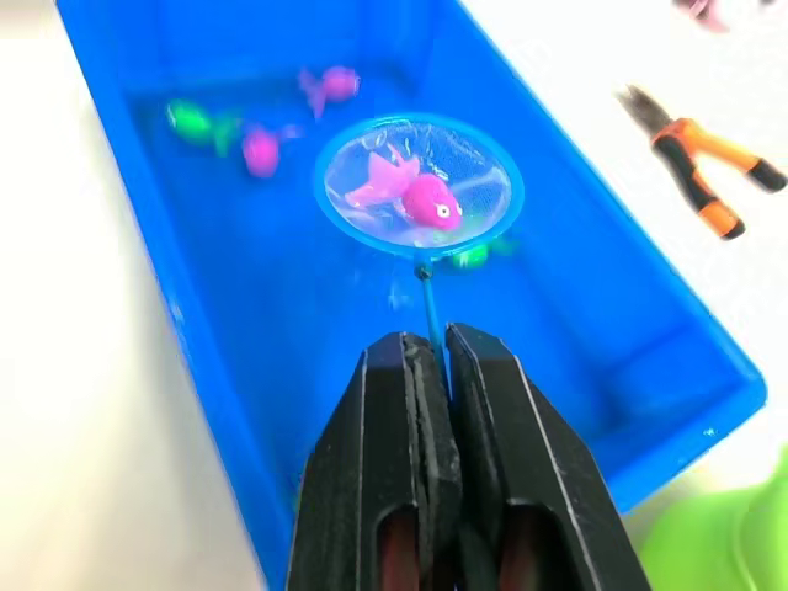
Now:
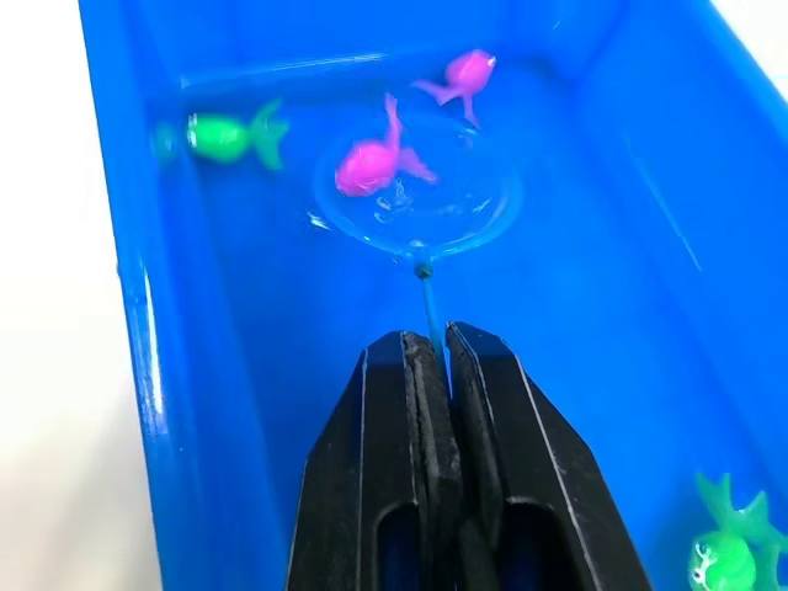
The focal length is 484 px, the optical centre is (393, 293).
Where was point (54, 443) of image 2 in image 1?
[106, 353]
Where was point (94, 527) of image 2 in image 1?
[145, 400]
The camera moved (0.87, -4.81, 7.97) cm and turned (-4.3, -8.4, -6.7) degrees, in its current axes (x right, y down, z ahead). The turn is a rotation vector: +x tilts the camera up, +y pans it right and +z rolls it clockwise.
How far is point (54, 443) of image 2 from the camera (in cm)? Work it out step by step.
Same point in image 1: (106, 353)
Lens distortion: small
Corrected for the turn = (106, 353) rotated by (4.3, 8.4, 6.7) degrees = (193, 286)
Shift in y = 286 - 443 = -157 px
Pixels from centre = 286 - 293 = -7 px
Depth = (focal length · move down - pixels from centre · move ahead) / shift = (484 · (-4.81) - (-7) · 7.97) / (-157) = (-2328.04 - (-55.79)) / (-157) = -2272.25 / (-157) = 14.5 cm
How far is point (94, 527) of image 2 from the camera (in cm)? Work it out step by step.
Same point in image 1: (145, 400)
Lens distortion: small
Corrected for the turn = (145, 400) rotated by (4.3, 8.4, 6.7) degrees = (223, 334)
Shift in y = 334 - 527 = -193 px
Pixels from centre = 334 - 293 = 41 px
Depth = (focal length · move down - pixels from centre · move ahead) / shift = (484 · (-4.81) - 41 · 7.97) / (-193) = (-2328.04 - 326.77) / (-193) = -2654.81 / (-193) = 13.8 cm
